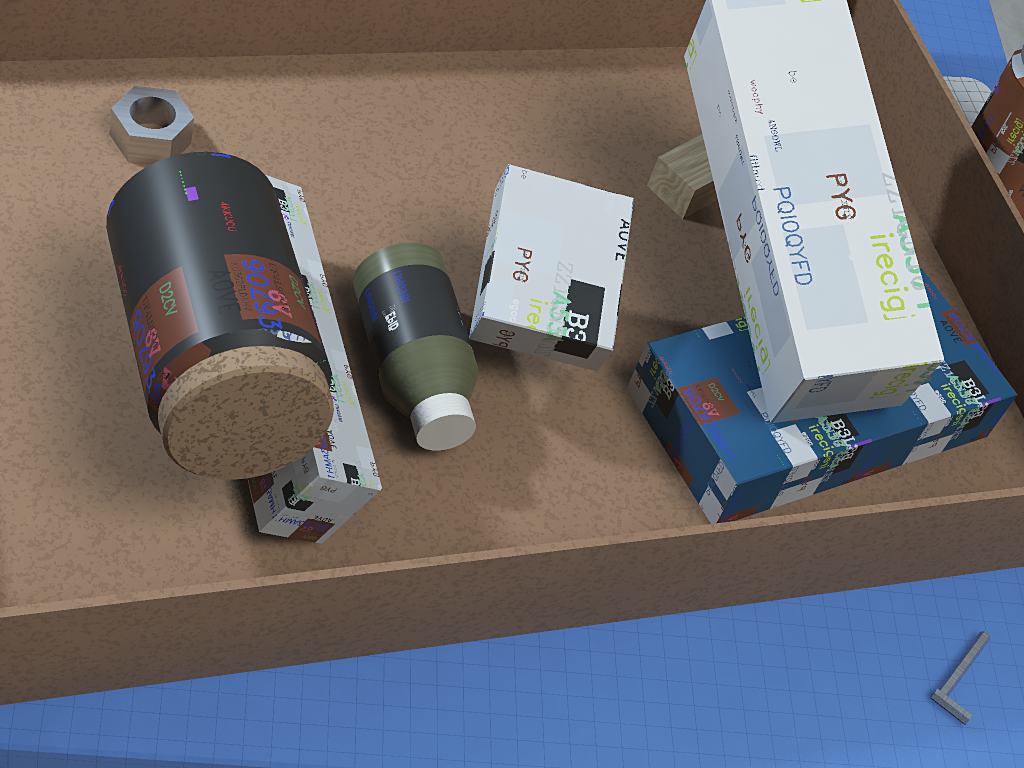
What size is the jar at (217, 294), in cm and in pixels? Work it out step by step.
Real size ≈ 15.3 cm
Edges: (185, 153), (258, 475)
Size in pixels = √((258 − 185)² + (475 − 153)²) = 330 px
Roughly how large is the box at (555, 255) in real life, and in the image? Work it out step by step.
Real size ≈ 9.3 cm
Edges: (538, 356), (569, 181)
Size in pixels = √((569 − 538)² + (356 − 181)²) = 178 px
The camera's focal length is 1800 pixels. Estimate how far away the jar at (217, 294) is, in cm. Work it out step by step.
Distance = focal length × real size ÷ size in pixels = 1800 × 15.3 ÷ 330 = 83.5 cm
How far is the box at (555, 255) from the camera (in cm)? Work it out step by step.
Distance = focal length × real size ÷ size in pixels = 1800 × 9.3 ÷ 178 = 94.0 cm
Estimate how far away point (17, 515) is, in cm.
83.2
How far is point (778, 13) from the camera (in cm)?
92.2
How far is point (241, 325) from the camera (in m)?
0.764
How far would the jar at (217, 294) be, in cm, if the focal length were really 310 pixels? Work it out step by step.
Distance = focal length × real size ÷ size in pixels = 310 × 15.3 ÷ 330 = 14.4 cm
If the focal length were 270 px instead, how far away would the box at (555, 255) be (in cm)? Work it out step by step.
Distance = focal length × real size ÷ size in pixels = 270 × 9.3 ÷ 178 = 14.1 cm
